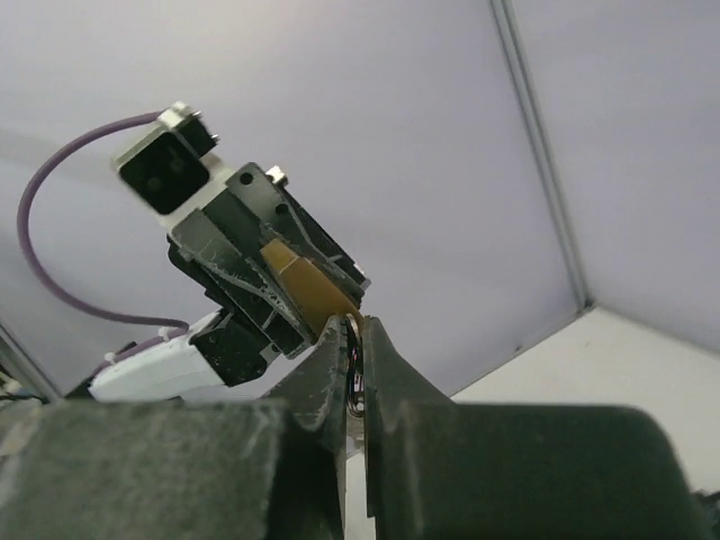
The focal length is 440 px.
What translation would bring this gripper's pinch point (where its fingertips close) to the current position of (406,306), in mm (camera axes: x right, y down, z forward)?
(94, 51, 753)

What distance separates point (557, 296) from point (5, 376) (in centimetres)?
108.0

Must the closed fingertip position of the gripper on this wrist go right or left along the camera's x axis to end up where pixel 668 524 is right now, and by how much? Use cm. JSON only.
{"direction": "right", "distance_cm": 2.2}

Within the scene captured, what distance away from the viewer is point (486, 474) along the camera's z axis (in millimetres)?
31

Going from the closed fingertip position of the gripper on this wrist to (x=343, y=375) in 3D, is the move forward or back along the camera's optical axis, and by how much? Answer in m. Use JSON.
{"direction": "back", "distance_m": 0.053}

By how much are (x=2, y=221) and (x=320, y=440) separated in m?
0.828

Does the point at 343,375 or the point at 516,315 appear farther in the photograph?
the point at 516,315

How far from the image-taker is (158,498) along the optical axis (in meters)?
0.030

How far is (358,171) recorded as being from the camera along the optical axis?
80.0 cm

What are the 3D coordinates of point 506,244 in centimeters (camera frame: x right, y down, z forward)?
(30.9, -6.1, 93.2)

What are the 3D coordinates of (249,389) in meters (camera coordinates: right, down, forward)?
(-0.219, 0.227, 0.850)

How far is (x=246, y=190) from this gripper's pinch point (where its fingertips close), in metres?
0.122

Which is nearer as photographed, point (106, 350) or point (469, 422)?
point (469, 422)

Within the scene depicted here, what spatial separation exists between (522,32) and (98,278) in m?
0.863

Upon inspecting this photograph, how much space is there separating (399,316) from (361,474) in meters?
0.309

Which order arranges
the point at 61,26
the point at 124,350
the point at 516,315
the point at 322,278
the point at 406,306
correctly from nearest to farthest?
the point at 322,278
the point at 124,350
the point at 61,26
the point at 406,306
the point at 516,315

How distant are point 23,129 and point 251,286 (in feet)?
2.166

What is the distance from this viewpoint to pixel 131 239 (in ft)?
2.356

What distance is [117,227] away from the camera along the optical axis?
2.323 ft

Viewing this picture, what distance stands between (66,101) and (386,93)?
0.505m

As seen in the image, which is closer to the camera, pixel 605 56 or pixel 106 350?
pixel 605 56

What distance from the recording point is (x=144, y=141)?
236mm

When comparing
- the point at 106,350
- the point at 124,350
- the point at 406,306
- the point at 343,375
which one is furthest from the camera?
the point at 406,306

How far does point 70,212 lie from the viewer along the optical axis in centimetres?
68.3

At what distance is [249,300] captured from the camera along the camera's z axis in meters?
0.236

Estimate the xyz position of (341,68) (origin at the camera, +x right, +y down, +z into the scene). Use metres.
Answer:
(-0.035, -0.350, 0.743)

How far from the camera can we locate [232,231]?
0.800ft
